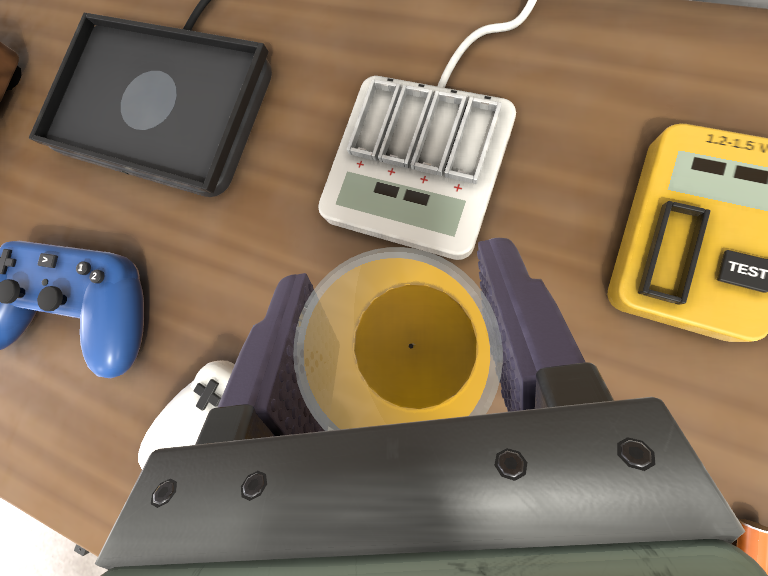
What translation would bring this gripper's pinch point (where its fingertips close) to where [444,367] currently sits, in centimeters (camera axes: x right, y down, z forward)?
(1.7, 2.7, 1.1)

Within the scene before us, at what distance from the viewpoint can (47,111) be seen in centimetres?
35.3

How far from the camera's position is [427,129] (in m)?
0.275

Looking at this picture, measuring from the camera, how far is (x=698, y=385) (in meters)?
0.238

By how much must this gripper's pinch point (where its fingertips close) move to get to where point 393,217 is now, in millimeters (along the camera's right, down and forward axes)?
(1, -57, 144)

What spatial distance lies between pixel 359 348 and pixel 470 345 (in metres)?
0.044

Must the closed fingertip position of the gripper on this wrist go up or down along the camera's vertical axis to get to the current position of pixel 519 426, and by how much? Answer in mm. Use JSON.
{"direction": "down", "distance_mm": 19}

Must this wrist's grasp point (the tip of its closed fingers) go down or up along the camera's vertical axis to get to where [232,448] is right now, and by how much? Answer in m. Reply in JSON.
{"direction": "down", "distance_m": 0.027}

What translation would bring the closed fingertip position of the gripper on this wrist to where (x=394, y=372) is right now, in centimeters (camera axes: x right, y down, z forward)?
(-0.2, 2.9, 1.4)

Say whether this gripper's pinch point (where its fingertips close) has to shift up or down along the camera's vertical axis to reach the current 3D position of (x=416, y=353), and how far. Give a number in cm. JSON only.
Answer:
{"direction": "down", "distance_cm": 2.2}

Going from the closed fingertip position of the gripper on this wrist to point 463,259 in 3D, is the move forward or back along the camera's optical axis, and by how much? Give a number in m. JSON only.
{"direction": "forward", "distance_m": 0.148}

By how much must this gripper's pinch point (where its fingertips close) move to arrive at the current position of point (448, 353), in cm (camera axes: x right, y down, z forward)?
(1.9, 2.1, 1.1)

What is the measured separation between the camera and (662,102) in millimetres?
269

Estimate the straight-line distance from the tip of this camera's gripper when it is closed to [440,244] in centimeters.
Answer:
14.3

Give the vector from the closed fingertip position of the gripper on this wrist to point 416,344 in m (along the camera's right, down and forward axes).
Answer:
(0.007, 0.018, 0.014)

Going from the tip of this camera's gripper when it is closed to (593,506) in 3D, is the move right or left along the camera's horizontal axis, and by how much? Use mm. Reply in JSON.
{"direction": "right", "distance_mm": 23}

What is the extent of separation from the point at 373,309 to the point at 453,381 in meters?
0.042

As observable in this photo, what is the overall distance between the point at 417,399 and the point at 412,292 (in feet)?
0.137

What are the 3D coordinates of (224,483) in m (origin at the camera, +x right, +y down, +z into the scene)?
(-0.028, 0.035, 0.065)

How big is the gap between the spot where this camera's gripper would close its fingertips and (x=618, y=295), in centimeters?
18.0
